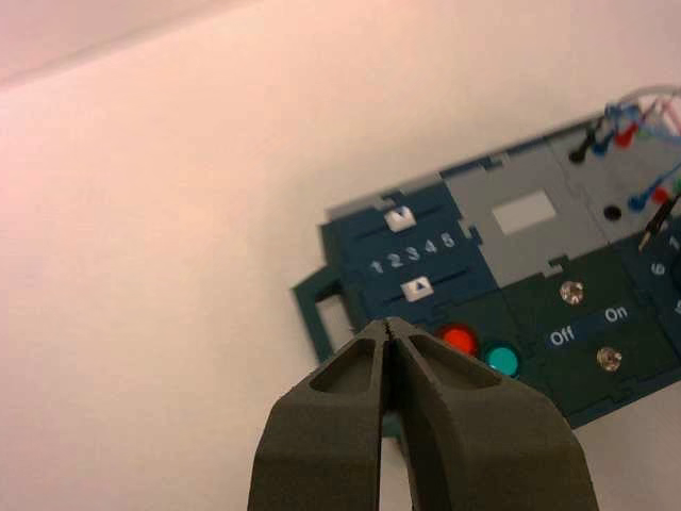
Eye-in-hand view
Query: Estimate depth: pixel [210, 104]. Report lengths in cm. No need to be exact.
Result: 50 centimetres.
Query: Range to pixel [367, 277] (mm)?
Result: 346 millimetres.
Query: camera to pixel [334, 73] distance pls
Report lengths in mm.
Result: 509 millimetres.
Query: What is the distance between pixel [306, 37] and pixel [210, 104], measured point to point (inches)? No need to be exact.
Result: 5 inches.
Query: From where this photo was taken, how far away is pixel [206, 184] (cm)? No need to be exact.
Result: 47 centimetres.
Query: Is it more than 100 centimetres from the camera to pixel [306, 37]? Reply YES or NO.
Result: NO.
